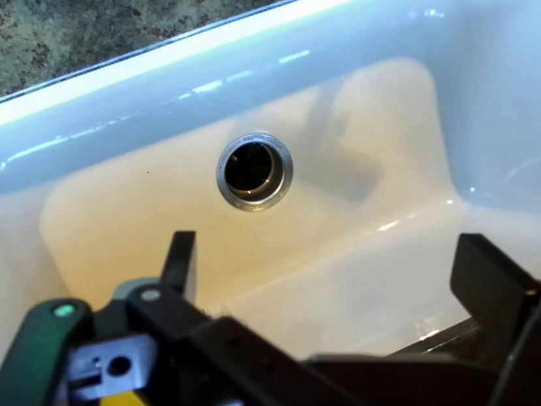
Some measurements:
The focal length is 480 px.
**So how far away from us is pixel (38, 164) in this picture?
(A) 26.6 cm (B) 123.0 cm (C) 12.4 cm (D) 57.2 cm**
D

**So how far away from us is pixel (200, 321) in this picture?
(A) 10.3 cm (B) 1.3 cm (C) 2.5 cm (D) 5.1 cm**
A

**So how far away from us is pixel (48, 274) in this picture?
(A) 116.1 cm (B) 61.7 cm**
B

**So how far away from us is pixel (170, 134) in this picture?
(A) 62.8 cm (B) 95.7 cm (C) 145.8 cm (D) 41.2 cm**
A

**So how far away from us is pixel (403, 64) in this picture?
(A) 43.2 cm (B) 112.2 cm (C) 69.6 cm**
C

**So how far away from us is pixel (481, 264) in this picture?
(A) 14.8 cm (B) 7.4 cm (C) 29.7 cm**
A

